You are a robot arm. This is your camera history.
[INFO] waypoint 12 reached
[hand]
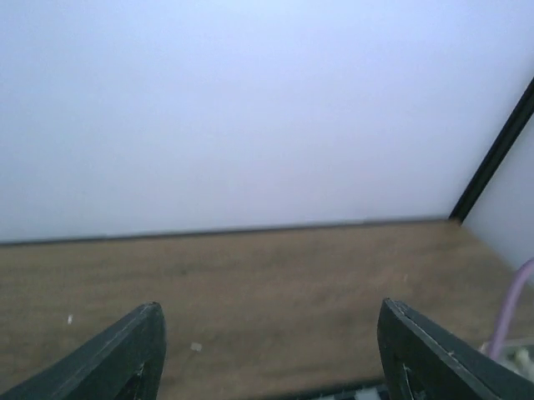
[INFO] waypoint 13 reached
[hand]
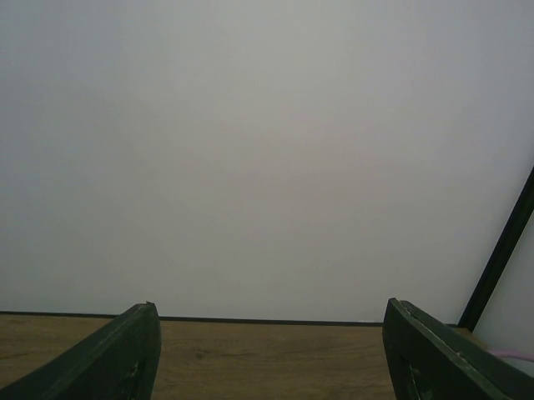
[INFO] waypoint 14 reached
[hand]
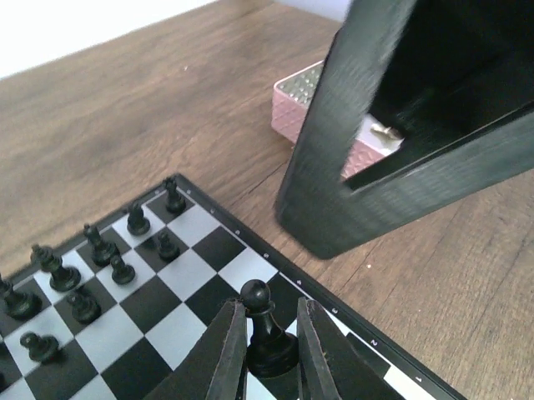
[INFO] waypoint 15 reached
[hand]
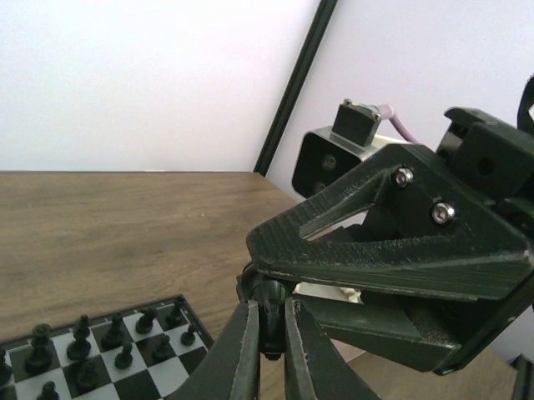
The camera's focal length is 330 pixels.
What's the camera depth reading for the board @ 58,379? 26.8 cm
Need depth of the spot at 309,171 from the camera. 19.6 cm
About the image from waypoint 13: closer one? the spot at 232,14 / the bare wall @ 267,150 the spot at 232,14
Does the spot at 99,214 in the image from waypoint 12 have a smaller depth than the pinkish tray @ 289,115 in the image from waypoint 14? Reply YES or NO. NO
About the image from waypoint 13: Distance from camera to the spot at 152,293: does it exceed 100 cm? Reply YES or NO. NO
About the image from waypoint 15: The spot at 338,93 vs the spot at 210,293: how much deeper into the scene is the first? 36.5 cm
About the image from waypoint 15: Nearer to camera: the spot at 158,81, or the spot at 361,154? the spot at 361,154
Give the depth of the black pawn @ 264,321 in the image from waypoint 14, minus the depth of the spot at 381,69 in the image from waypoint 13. -52.9 cm
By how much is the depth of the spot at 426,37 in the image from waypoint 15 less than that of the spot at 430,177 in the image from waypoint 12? 15.1 cm
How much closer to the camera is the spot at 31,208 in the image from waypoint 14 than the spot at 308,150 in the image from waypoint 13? 33.7 cm
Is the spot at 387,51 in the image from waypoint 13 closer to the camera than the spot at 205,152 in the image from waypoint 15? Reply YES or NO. YES
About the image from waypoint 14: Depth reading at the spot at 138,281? 23.6 cm
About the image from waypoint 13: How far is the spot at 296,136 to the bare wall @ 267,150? 6.1 cm
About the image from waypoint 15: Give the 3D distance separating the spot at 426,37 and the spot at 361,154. 64.8 cm
